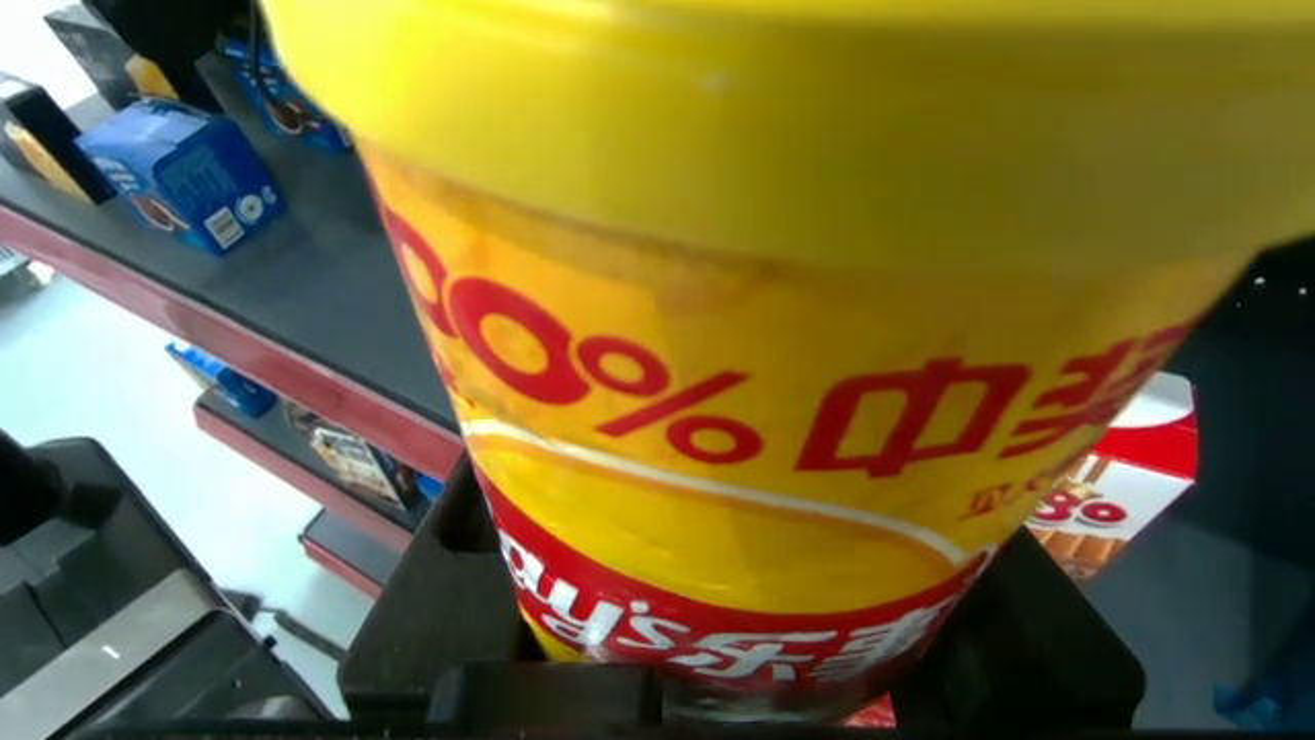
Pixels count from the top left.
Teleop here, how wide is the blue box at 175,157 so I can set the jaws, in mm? 142 millimetres
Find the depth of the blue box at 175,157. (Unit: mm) 537 millimetres
